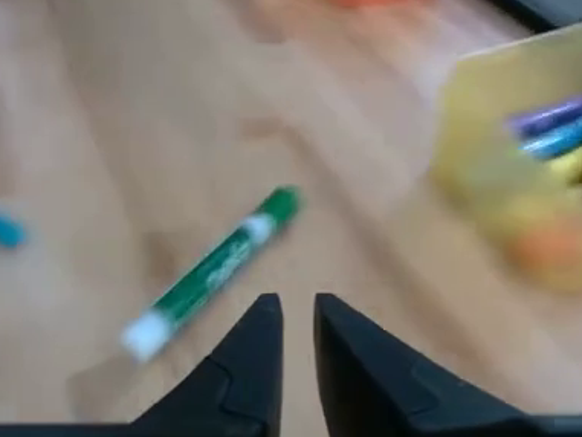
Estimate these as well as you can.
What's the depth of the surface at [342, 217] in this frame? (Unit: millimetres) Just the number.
286

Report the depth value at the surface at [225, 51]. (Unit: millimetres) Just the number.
385

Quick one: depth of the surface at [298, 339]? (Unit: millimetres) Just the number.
236

